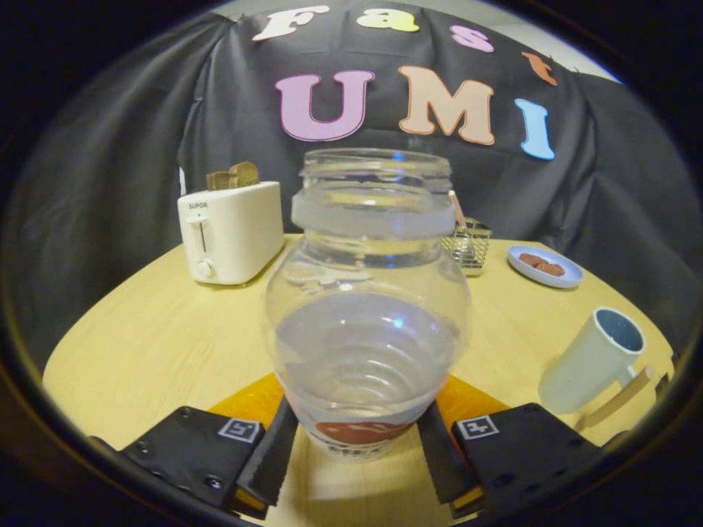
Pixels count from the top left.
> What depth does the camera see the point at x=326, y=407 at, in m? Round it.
about 0.06 metres
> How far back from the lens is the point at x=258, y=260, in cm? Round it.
about 37 centimetres
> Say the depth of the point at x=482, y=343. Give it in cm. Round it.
about 23 centimetres
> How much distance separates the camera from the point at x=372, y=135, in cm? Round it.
about 61 centimetres
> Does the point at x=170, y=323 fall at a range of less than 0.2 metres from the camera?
no
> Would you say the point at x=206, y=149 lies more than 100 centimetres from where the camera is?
no
